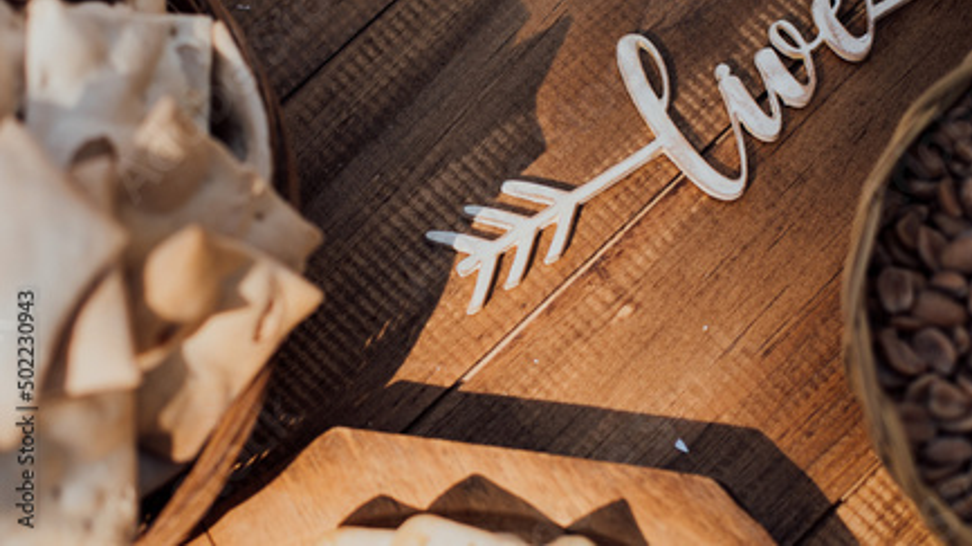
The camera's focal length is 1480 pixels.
Input: Figure out whether the wooden sign cutout @ (737, 104) or the light colored snack @ (221, 349) is nearer the camera.
Output: the light colored snack
